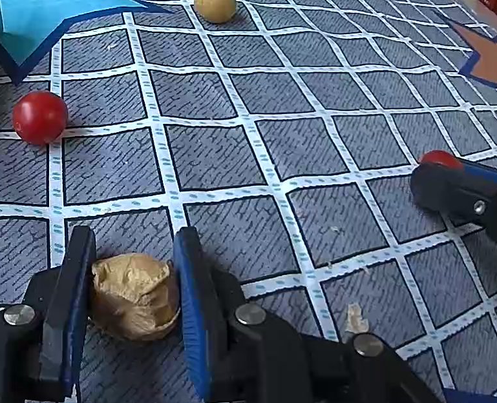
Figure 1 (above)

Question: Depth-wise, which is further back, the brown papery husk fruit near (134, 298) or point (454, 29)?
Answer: point (454, 29)

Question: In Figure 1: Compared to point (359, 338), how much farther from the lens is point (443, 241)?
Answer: 88mm

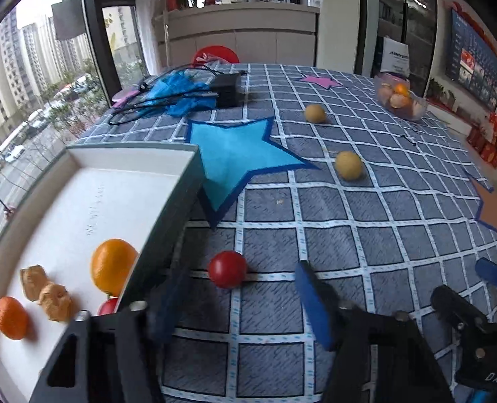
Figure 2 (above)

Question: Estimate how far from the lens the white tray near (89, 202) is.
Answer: 160mm

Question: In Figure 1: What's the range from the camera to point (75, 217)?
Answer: 128mm

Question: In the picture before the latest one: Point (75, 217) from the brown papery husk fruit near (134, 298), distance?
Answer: 47mm

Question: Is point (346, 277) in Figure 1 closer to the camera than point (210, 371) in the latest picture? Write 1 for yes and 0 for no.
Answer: 0

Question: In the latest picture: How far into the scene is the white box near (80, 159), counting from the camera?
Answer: 192mm

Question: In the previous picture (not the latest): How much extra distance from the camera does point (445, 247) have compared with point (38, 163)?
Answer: 30mm

